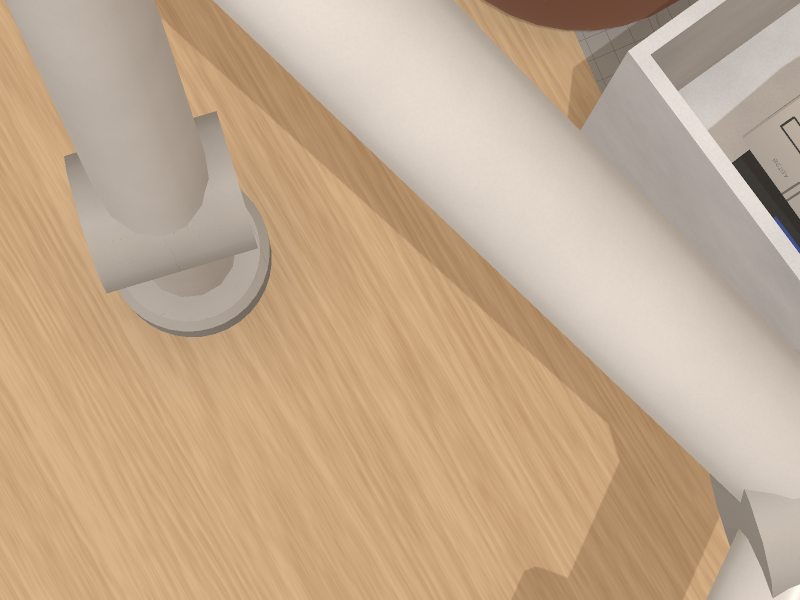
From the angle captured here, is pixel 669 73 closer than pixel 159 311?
Yes

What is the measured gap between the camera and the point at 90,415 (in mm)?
949

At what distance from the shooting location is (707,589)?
0.949 metres

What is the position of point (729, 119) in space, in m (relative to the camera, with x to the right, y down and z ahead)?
(0.149, -0.082, 0.968)

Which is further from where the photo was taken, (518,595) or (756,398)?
(518,595)

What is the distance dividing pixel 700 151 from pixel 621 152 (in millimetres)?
109

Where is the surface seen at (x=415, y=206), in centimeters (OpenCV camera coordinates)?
(0.7, -4.2, 96.3)

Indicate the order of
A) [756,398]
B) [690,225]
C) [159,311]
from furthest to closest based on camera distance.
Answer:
[159,311], [690,225], [756,398]

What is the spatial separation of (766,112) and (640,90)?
21.7cm

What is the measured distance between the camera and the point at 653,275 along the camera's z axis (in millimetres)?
546

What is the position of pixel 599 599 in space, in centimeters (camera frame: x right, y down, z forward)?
(8.8, 13.3, 94.7)

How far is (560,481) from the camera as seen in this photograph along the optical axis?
3.123 ft

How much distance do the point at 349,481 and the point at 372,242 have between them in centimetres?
10.8

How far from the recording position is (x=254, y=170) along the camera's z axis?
0.963 m

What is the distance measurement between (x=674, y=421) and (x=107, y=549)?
43.0 cm

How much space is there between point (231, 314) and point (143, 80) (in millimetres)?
278

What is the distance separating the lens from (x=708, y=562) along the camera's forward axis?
3.117ft

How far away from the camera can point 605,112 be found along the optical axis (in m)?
0.837

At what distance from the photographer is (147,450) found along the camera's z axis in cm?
94.8

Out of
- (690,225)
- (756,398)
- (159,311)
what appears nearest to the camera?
(756,398)

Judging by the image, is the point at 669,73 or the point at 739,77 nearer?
the point at 669,73

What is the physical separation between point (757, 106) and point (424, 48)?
49.1 centimetres

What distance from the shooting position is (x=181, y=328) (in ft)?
3.026
